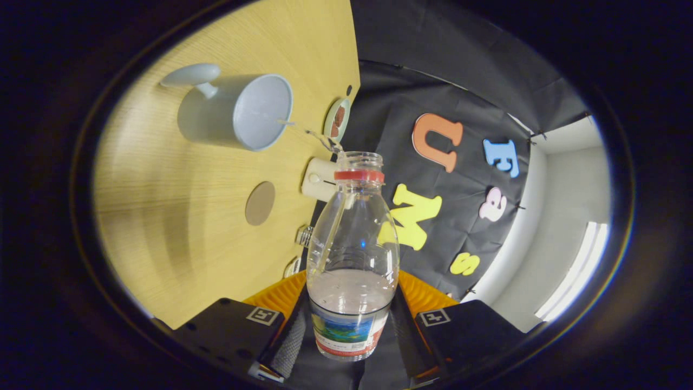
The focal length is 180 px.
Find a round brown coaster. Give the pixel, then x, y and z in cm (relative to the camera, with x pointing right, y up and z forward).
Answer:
(260, 203), at (-21.0, -0.5, 36.7)

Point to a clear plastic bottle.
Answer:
[353, 244]

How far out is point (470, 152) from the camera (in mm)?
843

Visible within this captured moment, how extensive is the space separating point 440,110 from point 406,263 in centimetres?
103.9

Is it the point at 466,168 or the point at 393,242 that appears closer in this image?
the point at 393,242

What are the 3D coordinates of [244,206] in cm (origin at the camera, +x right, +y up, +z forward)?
(-22.0, -1.2, 31.5)

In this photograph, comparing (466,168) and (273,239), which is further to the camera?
(466,168)

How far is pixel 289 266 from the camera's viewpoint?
2.445ft

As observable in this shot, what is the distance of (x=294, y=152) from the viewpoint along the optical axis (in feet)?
1.42

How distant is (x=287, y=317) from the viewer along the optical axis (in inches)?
2.79

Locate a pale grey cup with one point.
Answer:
(238, 110)

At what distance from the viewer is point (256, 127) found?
143mm

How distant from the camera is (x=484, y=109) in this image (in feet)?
2.42

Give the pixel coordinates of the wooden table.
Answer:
(178, 233)

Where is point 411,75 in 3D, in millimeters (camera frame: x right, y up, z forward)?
(341, 832, 718)

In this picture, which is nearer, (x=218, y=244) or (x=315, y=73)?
(x=218, y=244)

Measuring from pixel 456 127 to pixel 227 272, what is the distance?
3.997 feet

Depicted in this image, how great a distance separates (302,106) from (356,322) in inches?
18.00

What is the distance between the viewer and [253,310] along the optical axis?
2.54 inches

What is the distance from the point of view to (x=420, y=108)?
0.79 m

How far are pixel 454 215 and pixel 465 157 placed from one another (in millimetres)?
400
